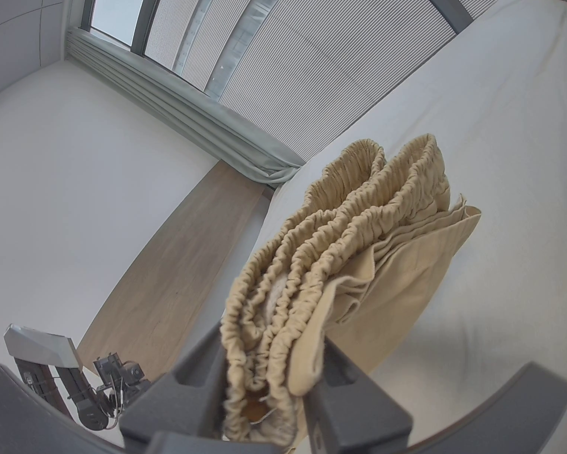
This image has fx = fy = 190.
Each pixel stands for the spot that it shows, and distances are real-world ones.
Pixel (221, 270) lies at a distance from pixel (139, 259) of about 422 mm.
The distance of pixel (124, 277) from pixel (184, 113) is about 1059 mm.
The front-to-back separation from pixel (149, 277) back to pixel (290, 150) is 500 mm.
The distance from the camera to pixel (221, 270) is 973 mm.
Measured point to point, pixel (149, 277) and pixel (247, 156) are 932 mm apart.
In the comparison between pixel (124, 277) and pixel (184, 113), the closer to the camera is pixel (124, 277).
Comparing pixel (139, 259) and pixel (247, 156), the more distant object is pixel (247, 156).
